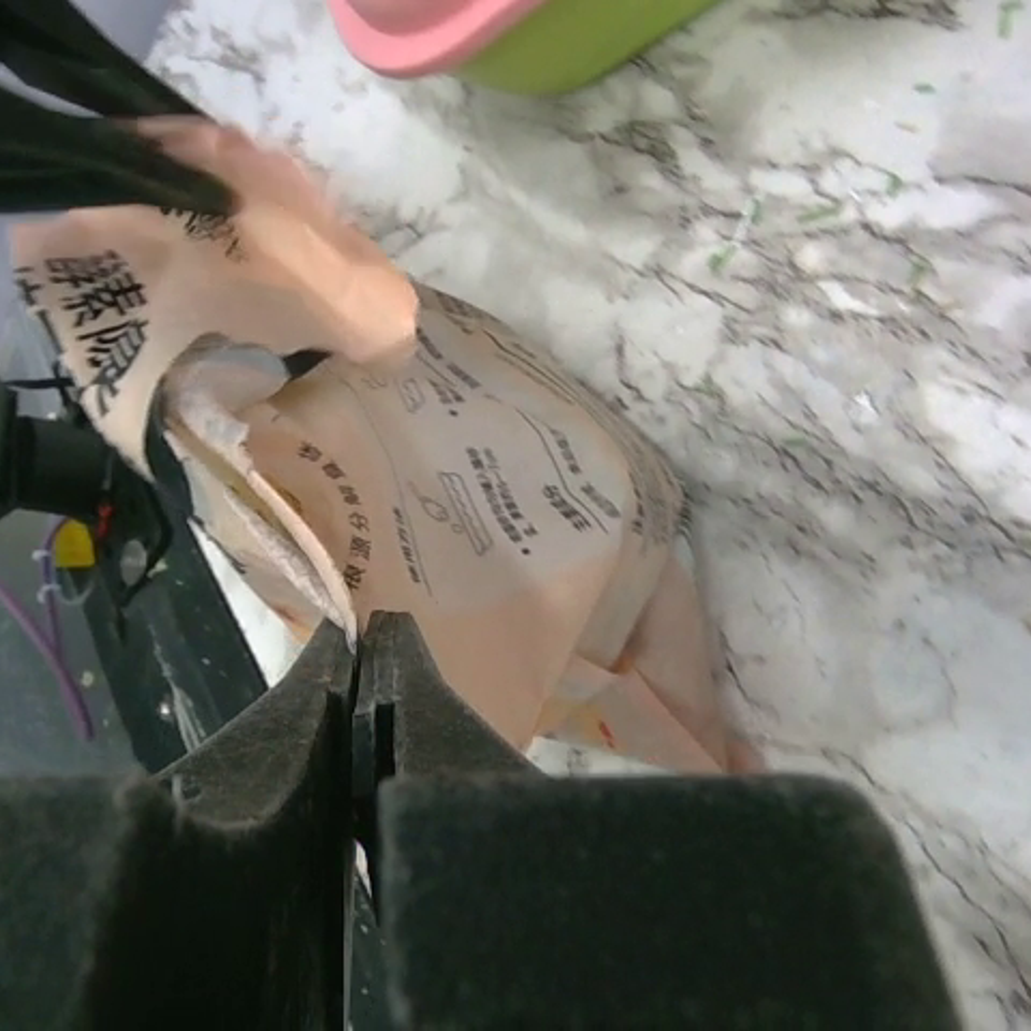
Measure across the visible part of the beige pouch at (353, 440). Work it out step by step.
Real size ≈ 24.7 cm
Edges: (61, 218), (724, 723)
Apparent size = sqrt((724 - 61)^2 + (723 - 218)^2) = 833 px
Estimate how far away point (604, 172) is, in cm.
33.0
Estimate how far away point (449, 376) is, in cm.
22.3
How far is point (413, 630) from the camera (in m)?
0.129
